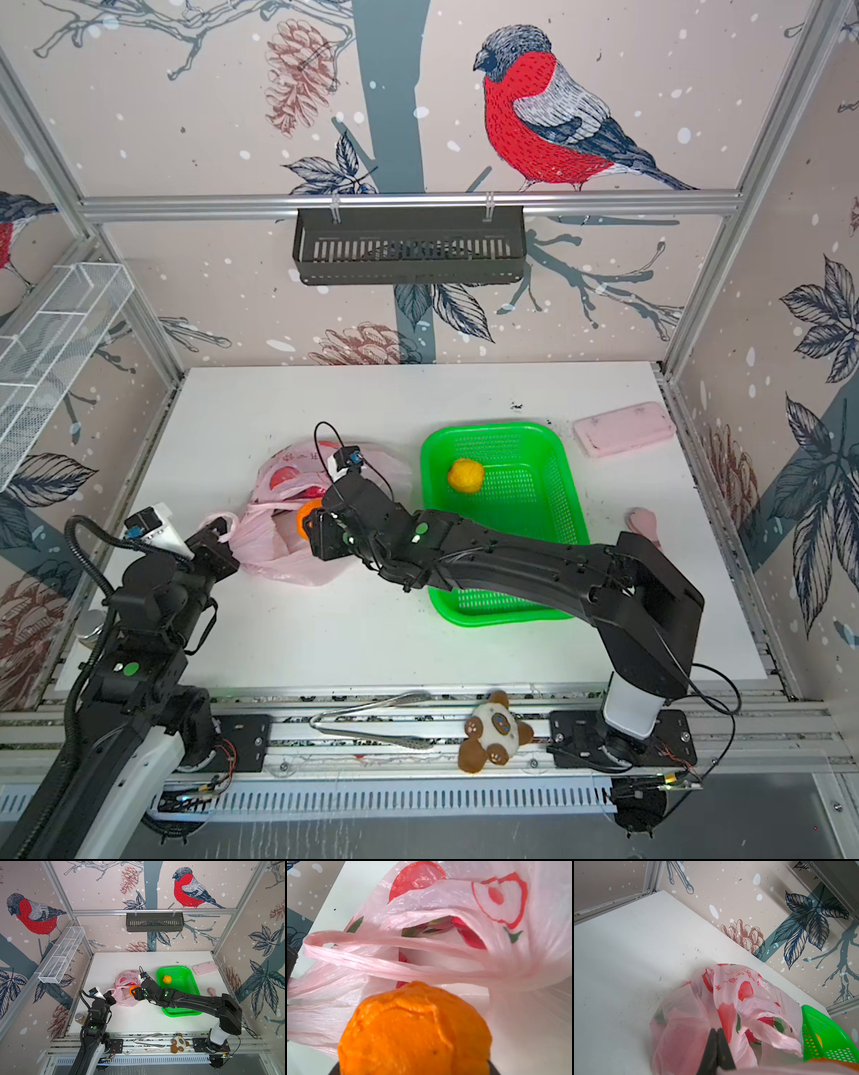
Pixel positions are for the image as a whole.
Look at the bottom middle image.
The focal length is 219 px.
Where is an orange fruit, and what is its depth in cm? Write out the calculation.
Pixel: (413, 1025)
Opposite edges: (339, 1063), (488, 1063)
Size in the image = 488 − 339 = 149 px
Real size ≈ 5.3 cm
Distance = focal length × real size / size in the image = 219 × 5.3 / 149 = 7.8 cm
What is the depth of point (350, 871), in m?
0.481
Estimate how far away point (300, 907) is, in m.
0.526
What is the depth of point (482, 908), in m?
0.158
